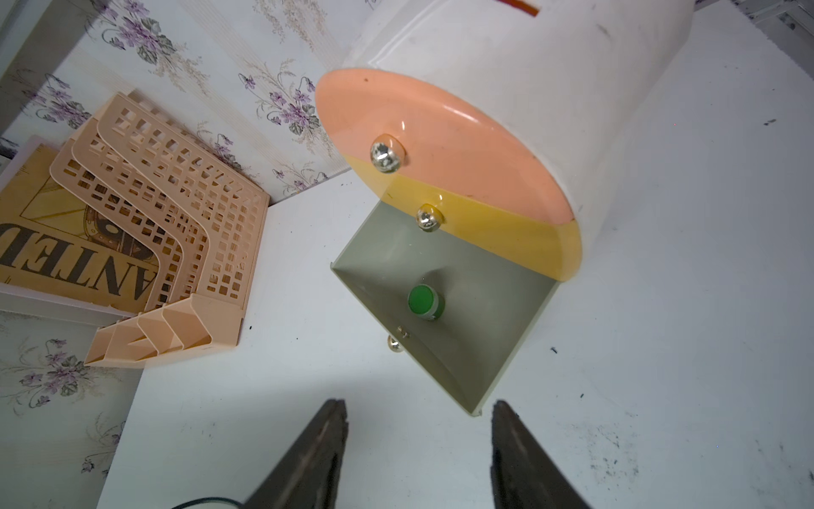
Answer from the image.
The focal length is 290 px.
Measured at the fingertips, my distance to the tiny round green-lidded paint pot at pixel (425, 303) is 216 millimeters.
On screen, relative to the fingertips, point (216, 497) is lower.
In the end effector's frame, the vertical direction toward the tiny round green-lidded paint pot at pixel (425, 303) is down.
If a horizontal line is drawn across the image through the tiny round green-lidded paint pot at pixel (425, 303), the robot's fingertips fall below it.
